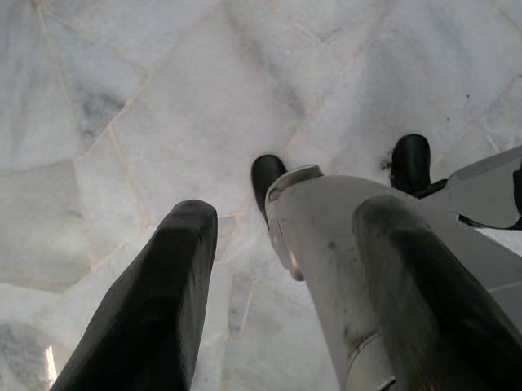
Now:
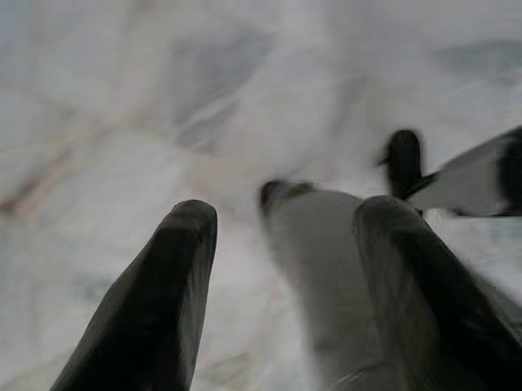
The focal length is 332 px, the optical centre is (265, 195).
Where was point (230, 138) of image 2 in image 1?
out of view
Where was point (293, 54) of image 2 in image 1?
out of view
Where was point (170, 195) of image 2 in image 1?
[202, 23]
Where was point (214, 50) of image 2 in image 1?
out of view
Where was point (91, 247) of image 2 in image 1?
[105, 59]
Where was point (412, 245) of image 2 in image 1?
on the gripper
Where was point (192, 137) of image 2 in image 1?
out of view
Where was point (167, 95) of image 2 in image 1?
out of view
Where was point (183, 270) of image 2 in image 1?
on the gripper
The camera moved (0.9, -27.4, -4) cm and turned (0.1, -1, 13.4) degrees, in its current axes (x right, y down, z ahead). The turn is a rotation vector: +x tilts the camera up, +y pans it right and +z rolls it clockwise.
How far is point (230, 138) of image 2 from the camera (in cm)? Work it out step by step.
In image 1: out of view, so can't triangulate
Depth ≈ 61.8 cm
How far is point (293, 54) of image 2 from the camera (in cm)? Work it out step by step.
In image 1: out of view, so can't triangulate
Depth ≈ 60.3 cm
